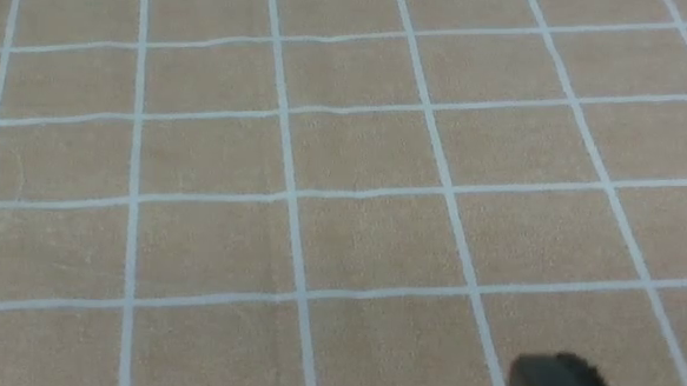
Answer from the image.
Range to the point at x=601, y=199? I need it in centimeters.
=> 32.6 cm
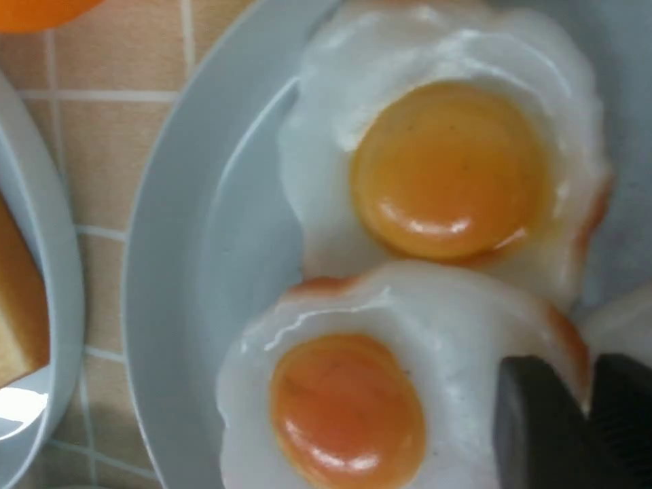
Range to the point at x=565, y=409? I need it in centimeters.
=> 8.8 cm
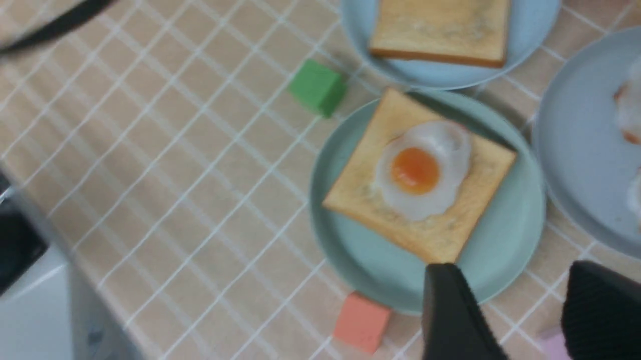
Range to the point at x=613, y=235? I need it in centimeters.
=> 34.6 cm
